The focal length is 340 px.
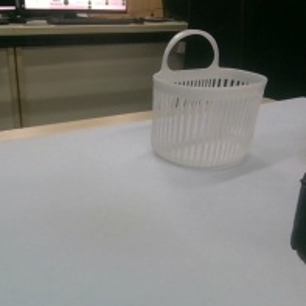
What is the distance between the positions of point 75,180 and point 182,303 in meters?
0.178

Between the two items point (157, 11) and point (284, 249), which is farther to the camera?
point (157, 11)

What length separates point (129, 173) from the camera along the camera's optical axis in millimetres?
376

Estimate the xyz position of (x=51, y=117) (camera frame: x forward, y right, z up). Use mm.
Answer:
(1612, -497, 176)

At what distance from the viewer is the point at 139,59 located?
170.6 centimetres

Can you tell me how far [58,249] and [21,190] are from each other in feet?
0.327

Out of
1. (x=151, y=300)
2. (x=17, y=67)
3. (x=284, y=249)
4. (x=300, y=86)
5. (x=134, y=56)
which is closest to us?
(x=151, y=300)

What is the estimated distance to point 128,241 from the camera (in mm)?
269

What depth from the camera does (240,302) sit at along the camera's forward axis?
226 mm

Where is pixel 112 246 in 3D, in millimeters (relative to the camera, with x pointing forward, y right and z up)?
(261, -32, -74)

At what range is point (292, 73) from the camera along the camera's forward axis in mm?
1190

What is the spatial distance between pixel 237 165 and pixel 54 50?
128.8cm

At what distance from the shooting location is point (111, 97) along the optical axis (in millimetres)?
1720

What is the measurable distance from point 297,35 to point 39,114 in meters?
1.092

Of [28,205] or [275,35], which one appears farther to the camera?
[275,35]

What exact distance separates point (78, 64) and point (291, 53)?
88.8 cm

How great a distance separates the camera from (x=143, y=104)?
183.1 cm

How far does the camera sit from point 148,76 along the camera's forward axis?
177.5 centimetres

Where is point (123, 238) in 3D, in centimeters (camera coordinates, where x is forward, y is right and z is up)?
(27.2, -2.5, -7.0)

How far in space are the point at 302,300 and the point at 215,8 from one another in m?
1.349

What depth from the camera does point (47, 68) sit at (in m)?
1.503

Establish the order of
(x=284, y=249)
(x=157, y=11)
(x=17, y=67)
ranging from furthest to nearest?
1. (x=157, y=11)
2. (x=17, y=67)
3. (x=284, y=249)

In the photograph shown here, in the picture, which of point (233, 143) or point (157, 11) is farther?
point (157, 11)
